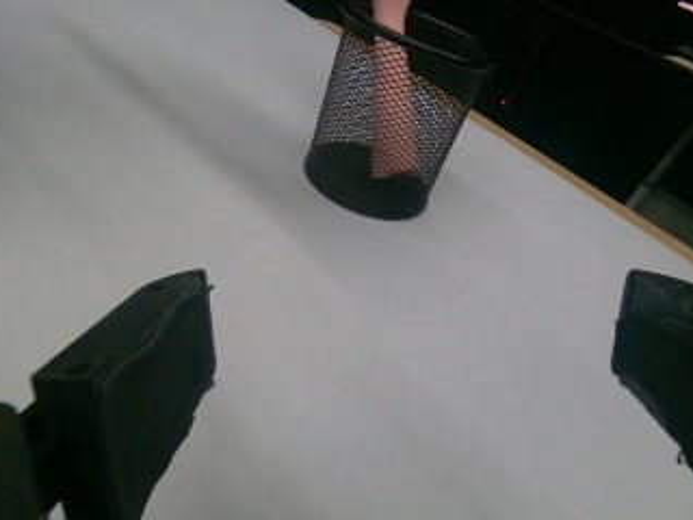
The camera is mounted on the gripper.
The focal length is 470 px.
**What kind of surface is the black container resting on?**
A white tabletop

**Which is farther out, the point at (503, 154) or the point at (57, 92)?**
the point at (503, 154)

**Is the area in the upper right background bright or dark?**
Very dark

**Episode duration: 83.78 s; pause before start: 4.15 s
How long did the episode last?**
83.78 s

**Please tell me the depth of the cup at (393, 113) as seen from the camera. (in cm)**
24.2 cm

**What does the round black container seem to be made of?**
It seems to be made of metal mesh.

